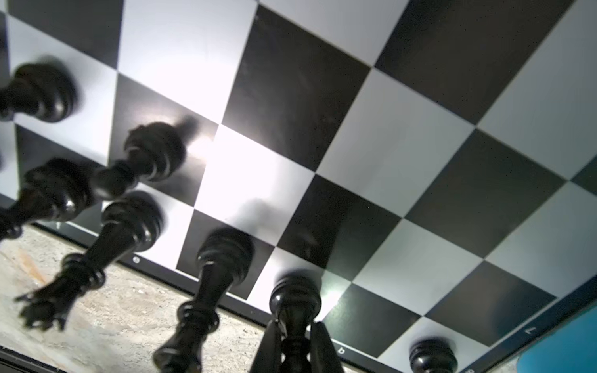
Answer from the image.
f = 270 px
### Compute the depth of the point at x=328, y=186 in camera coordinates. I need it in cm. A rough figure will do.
8

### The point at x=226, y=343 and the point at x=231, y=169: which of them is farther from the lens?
point at x=226, y=343

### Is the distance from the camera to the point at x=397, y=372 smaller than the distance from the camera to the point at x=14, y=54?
no

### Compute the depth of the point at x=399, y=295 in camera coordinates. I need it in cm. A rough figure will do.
10

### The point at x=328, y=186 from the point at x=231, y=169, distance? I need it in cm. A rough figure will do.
3

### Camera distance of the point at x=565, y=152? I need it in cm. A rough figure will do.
7

